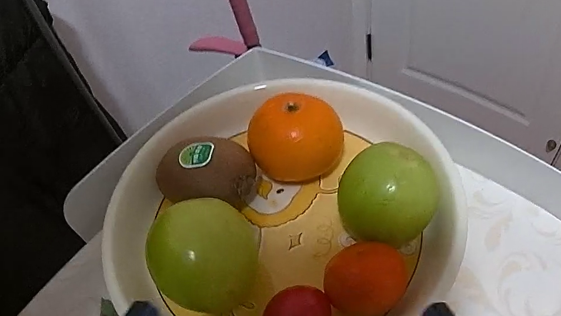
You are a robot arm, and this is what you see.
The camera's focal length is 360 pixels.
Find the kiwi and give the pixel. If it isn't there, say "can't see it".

204,168

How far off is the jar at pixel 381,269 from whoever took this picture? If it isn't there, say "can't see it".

can't see it

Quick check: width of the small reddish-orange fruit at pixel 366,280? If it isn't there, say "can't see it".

About 36 mm across.

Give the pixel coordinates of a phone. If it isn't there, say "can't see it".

can't see it

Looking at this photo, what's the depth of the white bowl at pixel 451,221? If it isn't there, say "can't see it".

Around 164 mm.

